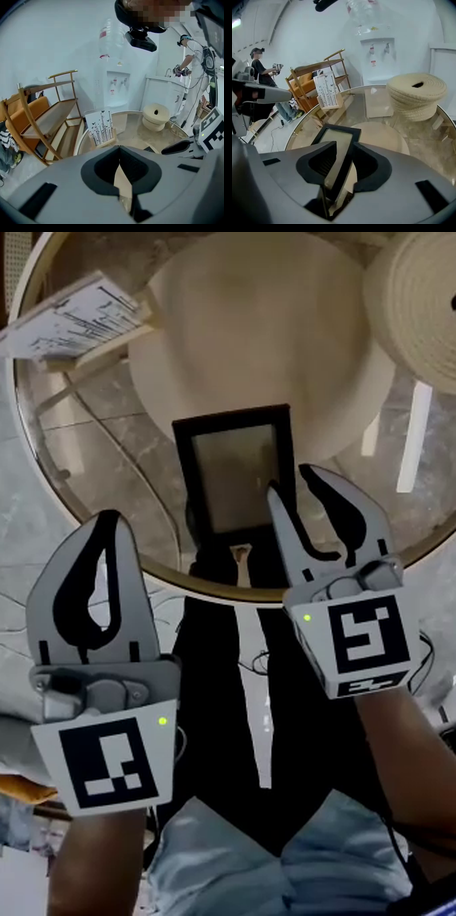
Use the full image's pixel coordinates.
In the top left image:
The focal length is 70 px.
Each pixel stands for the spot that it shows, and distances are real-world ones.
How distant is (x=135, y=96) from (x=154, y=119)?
0.930m

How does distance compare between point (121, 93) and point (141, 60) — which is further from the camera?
point (141, 60)

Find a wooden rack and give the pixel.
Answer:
(43, 118)

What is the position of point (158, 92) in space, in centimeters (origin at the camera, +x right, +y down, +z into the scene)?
(68.0, -28.5, 81.7)

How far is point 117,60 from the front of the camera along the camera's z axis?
1.451 feet

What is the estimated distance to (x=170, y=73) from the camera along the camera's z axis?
38.34 inches

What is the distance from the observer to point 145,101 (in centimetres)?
109.3

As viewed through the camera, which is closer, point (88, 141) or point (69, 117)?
point (88, 141)

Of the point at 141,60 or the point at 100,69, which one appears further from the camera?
the point at 141,60

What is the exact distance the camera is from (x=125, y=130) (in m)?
0.433

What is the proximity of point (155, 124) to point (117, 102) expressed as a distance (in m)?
0.424

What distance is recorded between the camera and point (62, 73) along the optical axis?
636mm

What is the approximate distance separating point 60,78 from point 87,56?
0.447 metres

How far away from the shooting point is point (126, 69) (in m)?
0.514

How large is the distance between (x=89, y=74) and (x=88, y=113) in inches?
32.24

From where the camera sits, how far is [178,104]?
862 millimetres

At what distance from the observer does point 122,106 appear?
65.4cm

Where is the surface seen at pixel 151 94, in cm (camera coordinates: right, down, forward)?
(63.9, -29.5, 95.6)
